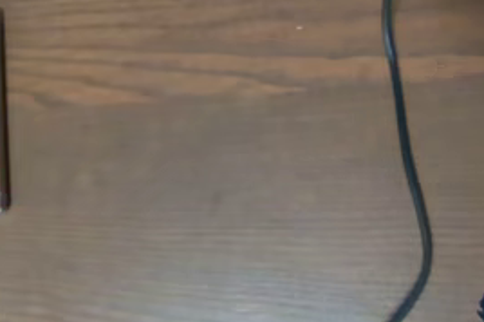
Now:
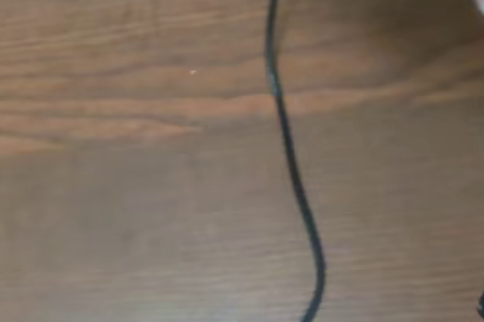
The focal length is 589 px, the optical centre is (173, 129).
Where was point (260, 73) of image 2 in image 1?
[375, 32]
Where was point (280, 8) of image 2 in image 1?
out of view
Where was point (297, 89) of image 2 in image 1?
[414, 53]
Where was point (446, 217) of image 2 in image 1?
out of view
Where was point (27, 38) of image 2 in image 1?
out of view
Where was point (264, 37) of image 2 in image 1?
out of view
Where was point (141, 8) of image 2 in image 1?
out of view
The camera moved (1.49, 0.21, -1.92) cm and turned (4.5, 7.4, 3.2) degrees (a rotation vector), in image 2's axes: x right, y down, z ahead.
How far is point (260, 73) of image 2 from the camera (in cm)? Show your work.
In image 1: (375, 32)
Lens distortion: small
Corrected for the turn = (375, 32) rotated by (-4.5, -7.4, -3.2) degrees = (287, 73)
Parallax in x = 287 − 260 = 27 px
Pixels from centre = 287 − 173 = 114 px
Depth = (focal length × move right − pixels from centre × move ahead) ÷ parallax = (589 × 1.49 − 114 × (-1.92)) ÷ 27 = (877.61 − (-218.88)) ÷ 27 = 1096.49 ÷ 27 = 40.6 cm
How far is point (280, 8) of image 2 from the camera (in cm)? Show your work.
In image 1: out of view, so can't triangulate
Depth by eye ≈ 41.6 cm
